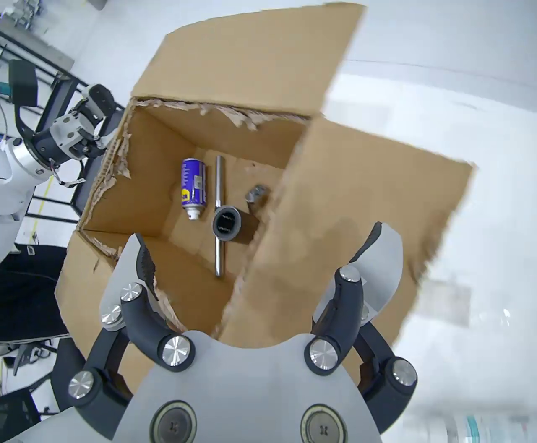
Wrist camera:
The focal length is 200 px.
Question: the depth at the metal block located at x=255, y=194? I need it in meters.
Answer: Close to 0.333 m.

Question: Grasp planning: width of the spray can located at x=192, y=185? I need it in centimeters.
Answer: I'd estimate 4.2 cm.

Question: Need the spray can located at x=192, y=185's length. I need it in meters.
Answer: Probably 0.116 m.

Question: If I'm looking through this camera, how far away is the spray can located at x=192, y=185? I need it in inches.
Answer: I'd estimate 14.5 in.

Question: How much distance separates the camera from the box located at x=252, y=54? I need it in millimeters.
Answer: 202 mm.

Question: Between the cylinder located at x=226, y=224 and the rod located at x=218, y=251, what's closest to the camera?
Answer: The cylinder sits closer.

